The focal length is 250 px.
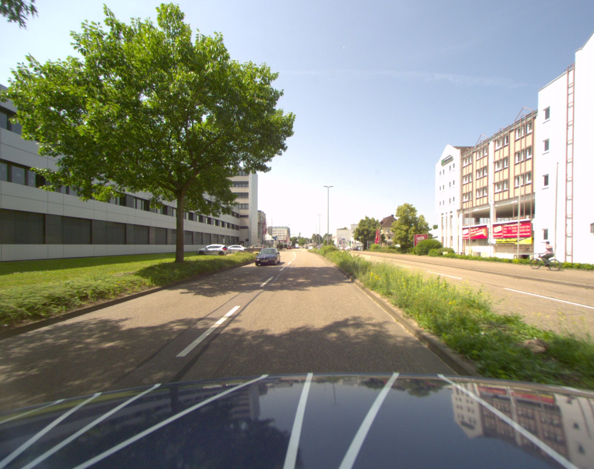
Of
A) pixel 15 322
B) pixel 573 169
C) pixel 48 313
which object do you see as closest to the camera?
pixel 15 322

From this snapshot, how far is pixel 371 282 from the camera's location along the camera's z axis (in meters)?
7.55

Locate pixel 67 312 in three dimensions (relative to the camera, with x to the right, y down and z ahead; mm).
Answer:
(-5283, 1821, 6089)

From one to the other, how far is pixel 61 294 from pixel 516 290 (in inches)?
572

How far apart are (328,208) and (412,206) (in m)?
16.7

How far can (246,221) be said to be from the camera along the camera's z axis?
75.6 m

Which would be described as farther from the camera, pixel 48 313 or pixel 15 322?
pixel 48 313

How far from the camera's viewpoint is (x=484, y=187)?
35692mm

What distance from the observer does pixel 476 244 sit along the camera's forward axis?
37746mm

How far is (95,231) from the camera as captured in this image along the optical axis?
78.7 feet

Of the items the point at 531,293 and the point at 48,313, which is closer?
the point at 48,313

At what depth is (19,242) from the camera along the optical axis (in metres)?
18.0

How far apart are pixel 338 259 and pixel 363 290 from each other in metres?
11.5

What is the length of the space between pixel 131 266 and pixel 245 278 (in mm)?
9009

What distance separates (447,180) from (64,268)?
169ft

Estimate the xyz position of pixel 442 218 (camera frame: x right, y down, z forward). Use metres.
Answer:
(27.56, -2.96, 46.63)

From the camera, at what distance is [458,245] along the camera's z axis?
1639 inches

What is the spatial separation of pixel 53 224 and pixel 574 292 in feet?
102

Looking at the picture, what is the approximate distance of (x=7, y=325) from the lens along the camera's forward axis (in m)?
5.01

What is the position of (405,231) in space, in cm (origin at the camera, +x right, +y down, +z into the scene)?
(1876, -49, 4265)

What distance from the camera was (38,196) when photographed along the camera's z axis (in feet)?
62.7

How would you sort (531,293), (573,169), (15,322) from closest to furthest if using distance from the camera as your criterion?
(15,322), (531,293), (573,169)

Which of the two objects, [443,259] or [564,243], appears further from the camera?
[443,259]
